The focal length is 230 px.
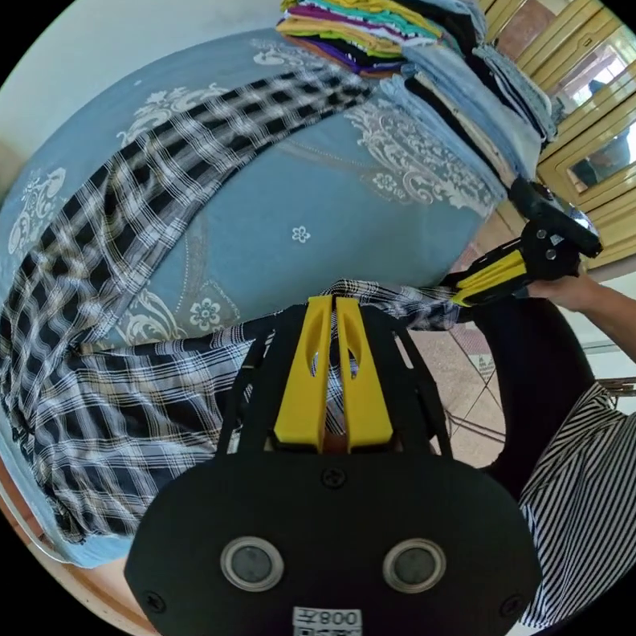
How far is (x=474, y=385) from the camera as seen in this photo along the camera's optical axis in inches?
35.54

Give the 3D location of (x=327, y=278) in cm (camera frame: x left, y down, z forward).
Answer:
(-1.1, -4.8, 27.3)

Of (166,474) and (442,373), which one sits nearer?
(166,474)

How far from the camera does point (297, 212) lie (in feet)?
0.911

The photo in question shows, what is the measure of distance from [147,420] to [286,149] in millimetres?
414

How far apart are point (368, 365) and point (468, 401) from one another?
1.137 m

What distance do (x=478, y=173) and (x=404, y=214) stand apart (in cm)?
26.0

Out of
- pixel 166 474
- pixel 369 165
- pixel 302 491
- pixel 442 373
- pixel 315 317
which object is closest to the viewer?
pixel 302 491

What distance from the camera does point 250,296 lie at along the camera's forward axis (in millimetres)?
256

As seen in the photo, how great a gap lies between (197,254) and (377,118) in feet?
1.381

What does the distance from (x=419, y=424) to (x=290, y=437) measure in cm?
4.1

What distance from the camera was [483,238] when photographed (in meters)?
1.045

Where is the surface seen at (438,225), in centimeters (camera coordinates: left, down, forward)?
(-19.2, -14.8, 31.1)

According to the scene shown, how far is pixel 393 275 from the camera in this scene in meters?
0.289

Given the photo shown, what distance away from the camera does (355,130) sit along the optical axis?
12.38 inches

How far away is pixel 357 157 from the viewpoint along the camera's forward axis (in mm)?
306

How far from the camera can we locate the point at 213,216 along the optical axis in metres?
0.260

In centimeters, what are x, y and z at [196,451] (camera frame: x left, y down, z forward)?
(13.8, 15.1, 20.9)

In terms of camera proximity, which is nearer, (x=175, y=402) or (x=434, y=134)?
(x=175, y=402)

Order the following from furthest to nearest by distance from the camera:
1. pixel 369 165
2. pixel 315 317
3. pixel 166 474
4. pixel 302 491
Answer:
1. pixel 369 165
2. pixel 166 474
3. pixel 315 317
4. pixel 302 491

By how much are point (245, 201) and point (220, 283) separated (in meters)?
0.115

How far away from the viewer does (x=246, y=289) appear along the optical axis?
0.257 metres
